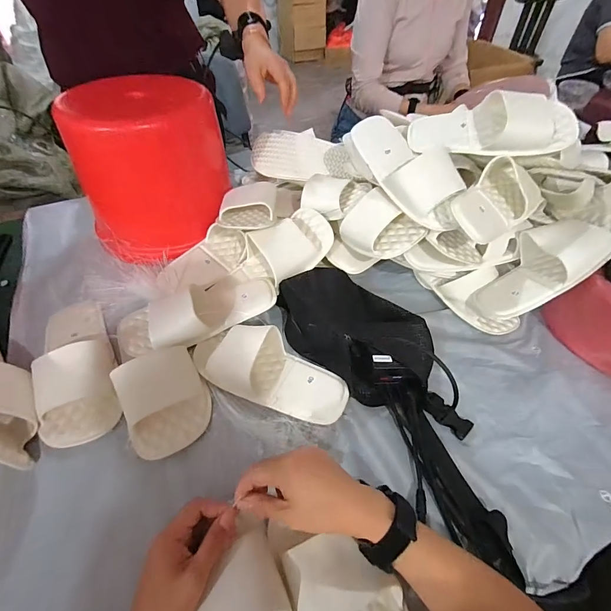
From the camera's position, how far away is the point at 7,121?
47.10 inches

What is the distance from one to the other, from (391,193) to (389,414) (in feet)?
1.07

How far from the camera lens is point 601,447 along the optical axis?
0.43 metres

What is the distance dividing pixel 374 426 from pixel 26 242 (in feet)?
2.36

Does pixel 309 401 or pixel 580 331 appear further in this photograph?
pixel 580 331

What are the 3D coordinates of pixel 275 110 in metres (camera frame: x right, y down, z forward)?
(-0.209, -1.365, 2.355)

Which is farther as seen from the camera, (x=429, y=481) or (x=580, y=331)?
(x=580, y=331)

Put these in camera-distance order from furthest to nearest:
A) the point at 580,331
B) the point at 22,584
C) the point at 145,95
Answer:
1. the point at 145,95
2. the point at 580,331
3. the point at 22,584

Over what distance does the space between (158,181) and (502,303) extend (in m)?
0.59

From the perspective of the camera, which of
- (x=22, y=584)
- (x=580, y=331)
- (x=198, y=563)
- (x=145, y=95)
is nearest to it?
(x=198, y=563)

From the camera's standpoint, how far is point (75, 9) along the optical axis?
0.65m

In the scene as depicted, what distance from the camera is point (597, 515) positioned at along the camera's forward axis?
0.38 m

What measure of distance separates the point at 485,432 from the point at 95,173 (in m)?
0.69

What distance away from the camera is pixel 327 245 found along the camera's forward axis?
22.85 inches

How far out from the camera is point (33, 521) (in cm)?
36.2

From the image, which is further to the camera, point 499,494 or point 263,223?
point 263,223

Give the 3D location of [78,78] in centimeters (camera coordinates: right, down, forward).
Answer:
(-47.6, -47.6, 70.4)

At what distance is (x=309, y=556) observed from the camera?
31.2 centimetres

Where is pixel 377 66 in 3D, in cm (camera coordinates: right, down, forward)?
(21.6, -72.0, 101.2)

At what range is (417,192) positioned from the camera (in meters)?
0.50

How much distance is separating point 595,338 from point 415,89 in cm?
99.9

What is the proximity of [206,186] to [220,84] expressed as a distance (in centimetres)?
88.9

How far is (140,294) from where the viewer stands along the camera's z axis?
564 mm
